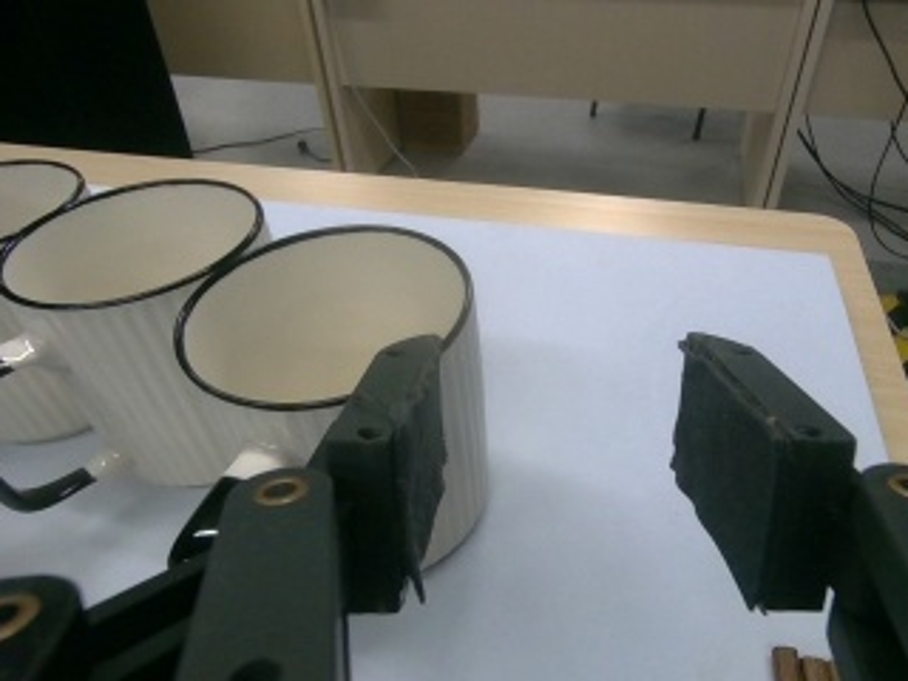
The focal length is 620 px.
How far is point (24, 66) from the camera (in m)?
1.236
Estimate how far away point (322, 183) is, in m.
0.509
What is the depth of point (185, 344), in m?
0.174
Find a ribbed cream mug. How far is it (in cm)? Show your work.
Location: (100, 270)
Edges: (56, 504), (112, 191)
Span in pixels = sqrt((112 - 56)**2 + (504 - 191)**2) = 318 px
Actual span ~ 11.9 cm
Depth = focal length * actual span / span in pixels = 620 * 11.9 / 318 = 23.2 cm
